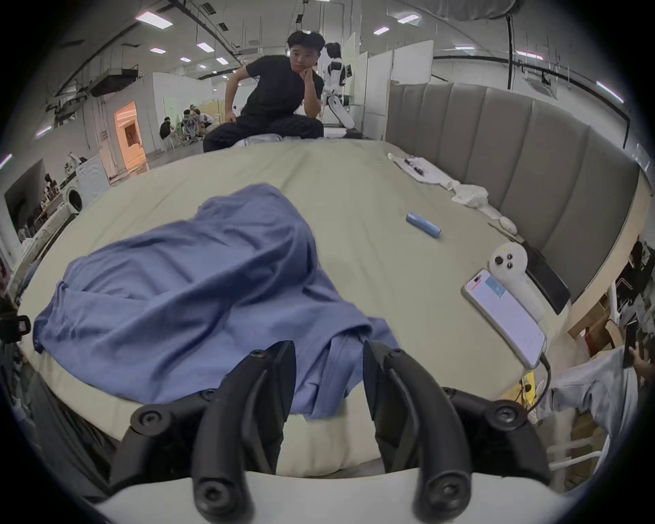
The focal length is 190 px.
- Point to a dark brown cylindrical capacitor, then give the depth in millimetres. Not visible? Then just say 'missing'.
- missing
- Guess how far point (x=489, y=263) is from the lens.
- Roughly 241 mm
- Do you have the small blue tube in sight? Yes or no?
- Yes
